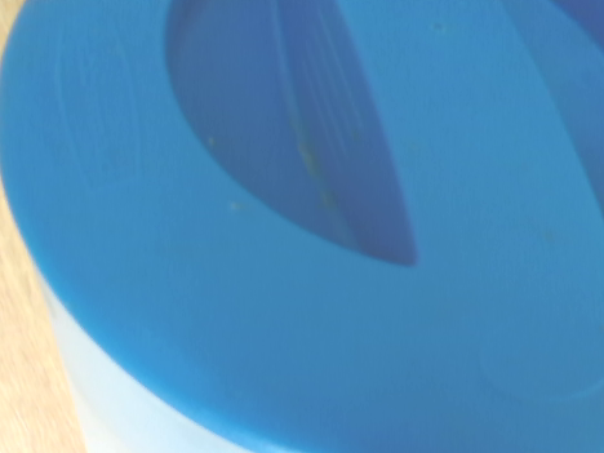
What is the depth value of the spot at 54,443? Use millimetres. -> about 407mm
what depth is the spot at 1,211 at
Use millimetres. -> about 344mm
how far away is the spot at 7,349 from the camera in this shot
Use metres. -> about 0.373m
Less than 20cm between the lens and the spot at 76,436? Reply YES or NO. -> NO
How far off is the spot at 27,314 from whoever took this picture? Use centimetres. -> about 37.0cm
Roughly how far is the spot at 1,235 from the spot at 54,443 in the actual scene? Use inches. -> about 5.0in
